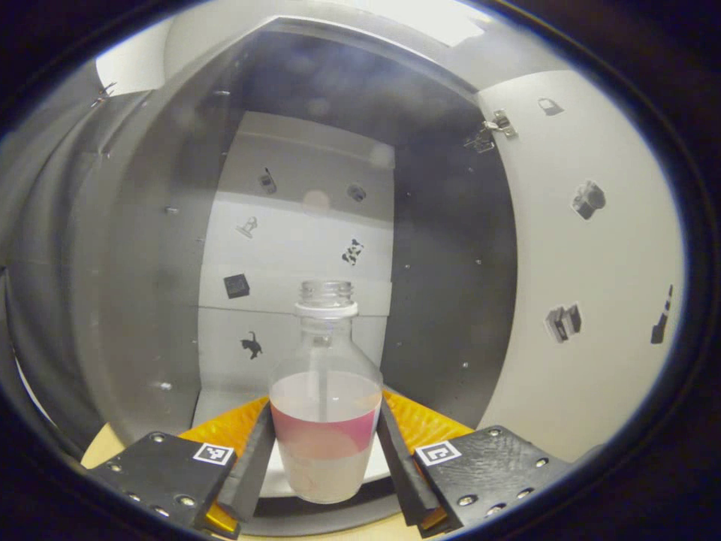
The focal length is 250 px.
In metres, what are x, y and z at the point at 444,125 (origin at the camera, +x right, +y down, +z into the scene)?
(0.173, -0.311, 0.362)

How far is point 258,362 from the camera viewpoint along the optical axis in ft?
1.18

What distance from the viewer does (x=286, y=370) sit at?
0.10 meters

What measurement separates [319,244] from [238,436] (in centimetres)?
37.9

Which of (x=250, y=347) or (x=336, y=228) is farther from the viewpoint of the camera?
(x=336, y=228)

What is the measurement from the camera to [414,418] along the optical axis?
0.333ft

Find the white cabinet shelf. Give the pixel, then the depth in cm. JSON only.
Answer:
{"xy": [221, 400], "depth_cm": 28.6}

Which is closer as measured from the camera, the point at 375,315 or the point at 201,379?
the point at 201,379

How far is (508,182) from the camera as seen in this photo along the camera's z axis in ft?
0.84

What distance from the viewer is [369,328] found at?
18.17 inches

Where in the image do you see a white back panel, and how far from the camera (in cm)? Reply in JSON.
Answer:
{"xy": [297, 255], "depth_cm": 40.4}

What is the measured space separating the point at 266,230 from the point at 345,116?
312 mm

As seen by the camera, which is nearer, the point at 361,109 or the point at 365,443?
the point at 365,443

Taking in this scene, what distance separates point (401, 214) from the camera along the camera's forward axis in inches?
19.22

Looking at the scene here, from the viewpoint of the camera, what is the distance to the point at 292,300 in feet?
1.29

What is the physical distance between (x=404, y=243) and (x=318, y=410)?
16.40 inches

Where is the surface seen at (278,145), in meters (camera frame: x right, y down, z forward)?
(-0.155, -0.288, 0.400)

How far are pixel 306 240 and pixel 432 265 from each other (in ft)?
0.74

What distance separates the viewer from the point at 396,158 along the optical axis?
518 millimetres

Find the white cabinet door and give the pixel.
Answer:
[589,285]
